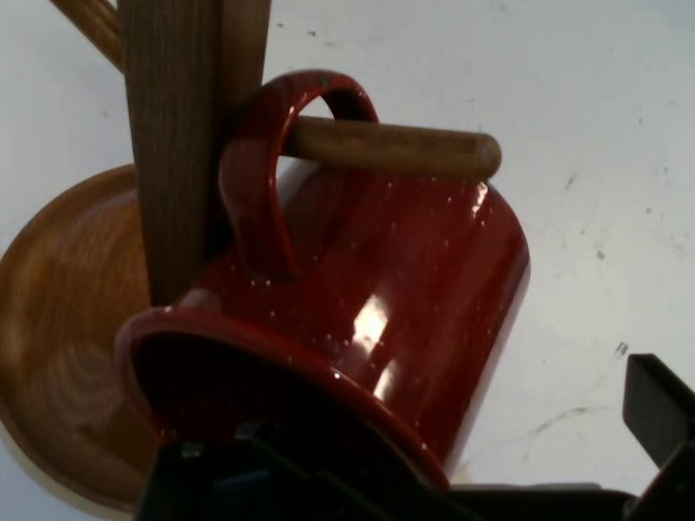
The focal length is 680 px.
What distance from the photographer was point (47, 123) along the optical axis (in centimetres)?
32.1

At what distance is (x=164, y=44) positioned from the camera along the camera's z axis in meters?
0.130

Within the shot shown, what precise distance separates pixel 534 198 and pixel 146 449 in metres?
0.227

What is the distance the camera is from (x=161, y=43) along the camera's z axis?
0.426ft

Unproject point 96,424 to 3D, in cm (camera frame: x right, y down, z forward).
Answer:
(-9.0, 5.9, 24.7)

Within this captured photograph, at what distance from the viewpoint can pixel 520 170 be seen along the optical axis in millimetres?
366

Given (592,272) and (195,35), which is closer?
(195,35)

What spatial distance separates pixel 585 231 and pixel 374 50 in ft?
0.510

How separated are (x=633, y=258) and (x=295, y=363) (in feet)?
0.854

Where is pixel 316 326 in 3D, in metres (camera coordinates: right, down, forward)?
(-0.007, 0.015, 0.149)

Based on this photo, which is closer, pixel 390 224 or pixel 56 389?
pixel 390 224

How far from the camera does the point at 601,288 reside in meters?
0.335

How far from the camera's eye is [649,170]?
384mm

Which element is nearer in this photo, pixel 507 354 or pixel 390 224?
pixel 390 224

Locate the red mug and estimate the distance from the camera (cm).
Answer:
(414, 318), 16.1 cm

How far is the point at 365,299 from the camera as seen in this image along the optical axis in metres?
0.157

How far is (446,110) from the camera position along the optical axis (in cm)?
37.8

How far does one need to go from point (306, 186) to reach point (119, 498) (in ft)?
0.460
